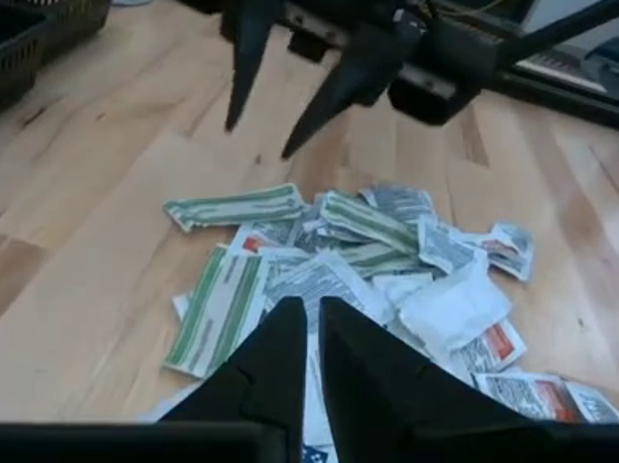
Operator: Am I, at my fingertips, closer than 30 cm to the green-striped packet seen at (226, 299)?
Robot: yes
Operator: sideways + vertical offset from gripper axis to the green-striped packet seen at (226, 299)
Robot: 3.0 cm left, 6.0 cm down
